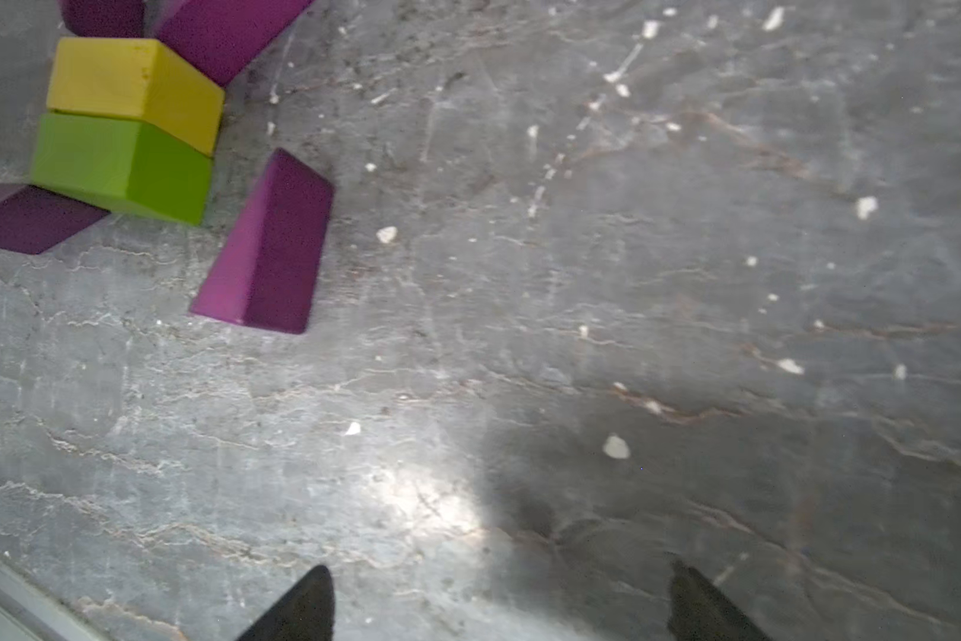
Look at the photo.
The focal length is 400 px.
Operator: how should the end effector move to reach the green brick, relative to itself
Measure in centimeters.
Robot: 15.2 centimeters to the left, 8.1 centimeters up and 10.3 centimeters forward in the hand's frame.
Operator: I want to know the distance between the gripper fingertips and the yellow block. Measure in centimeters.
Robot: Roughly 22.6 centimeters.
